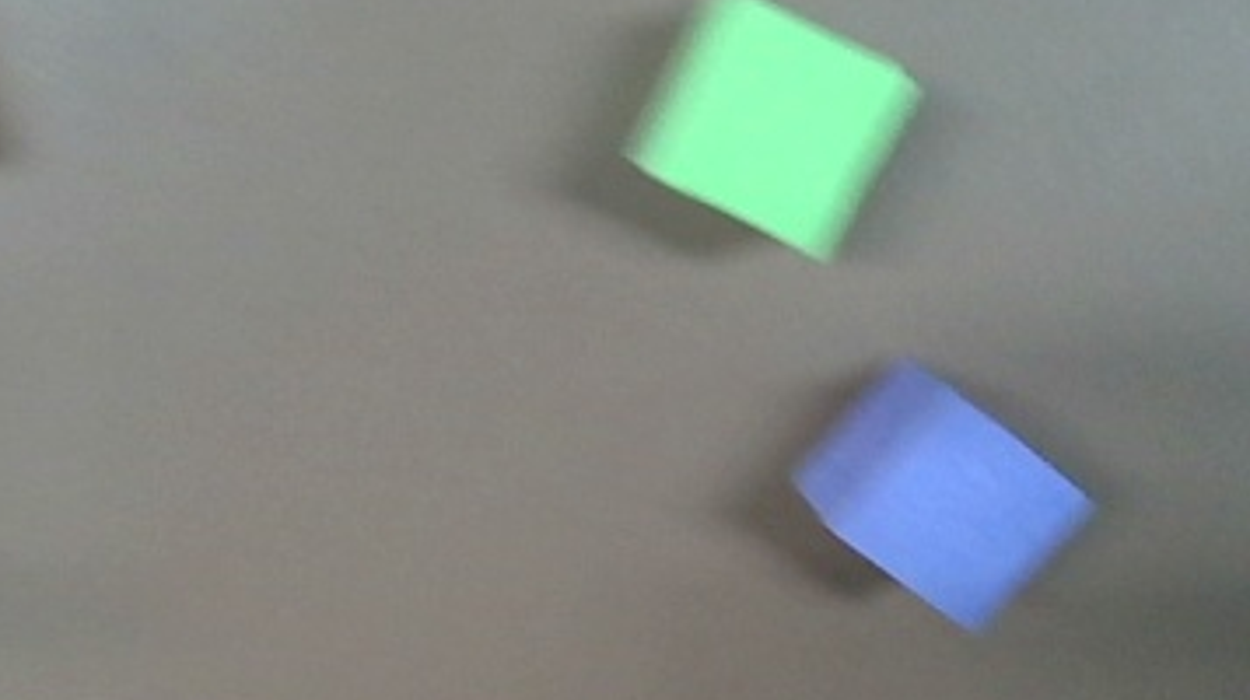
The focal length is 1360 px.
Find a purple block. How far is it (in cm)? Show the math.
Location: (915, 474)
Endpoints: (845, 420), (1032, 573)
Size in the image = sqrt((1032 - 845)^2 + (573 - 420)^2) = 242 px
Real size ≈ 8.1 cm
Depth = focal length * real size / size in the image = 1360 * 8.1 / 242 = 45.5 cm
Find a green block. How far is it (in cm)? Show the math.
Location: (775, 120)
Endpoints: (729, 211), (820, 29)
Size in the image = sqrt((820 - 729)^2 + (211 - 29)^2) = 203 px
Real size ≈ 5.8 cm
Depth = focal length * real size / size in the image = 1360 * 5.8 / 203 = 38.9 cm
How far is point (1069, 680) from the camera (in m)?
0.517
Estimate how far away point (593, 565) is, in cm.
51.2
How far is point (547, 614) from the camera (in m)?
0.518
